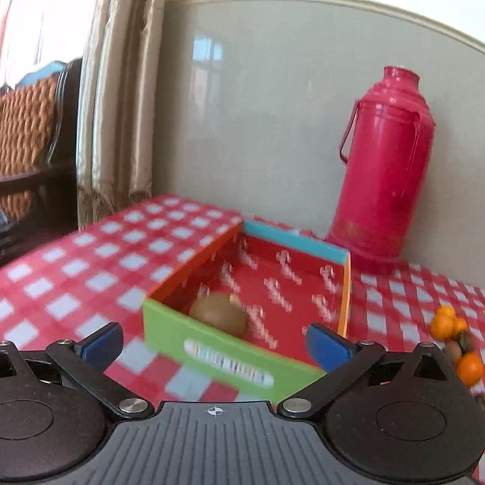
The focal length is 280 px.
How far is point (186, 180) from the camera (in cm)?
68.0
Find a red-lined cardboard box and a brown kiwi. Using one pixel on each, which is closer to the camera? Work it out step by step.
Red-lined cardboard box: pixel (227, 359), depth ≈ 20.1 cm
Brown kiwi: pixel (219, 312), depth ≈ 24.2 cm
Depths: 20.1 < 24.2
Answer: red-lined cardboard box
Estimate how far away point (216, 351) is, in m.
0.202
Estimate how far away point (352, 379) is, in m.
0.069
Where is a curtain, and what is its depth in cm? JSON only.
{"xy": [115, 112], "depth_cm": 54.9}
